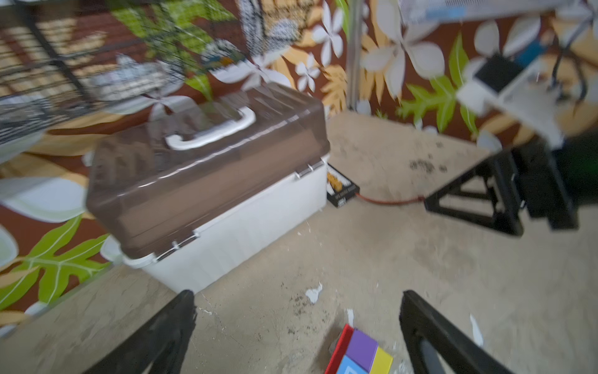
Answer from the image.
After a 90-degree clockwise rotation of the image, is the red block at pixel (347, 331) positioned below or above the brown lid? Below.
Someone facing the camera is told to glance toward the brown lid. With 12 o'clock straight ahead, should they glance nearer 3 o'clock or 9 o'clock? 3 o'clock.
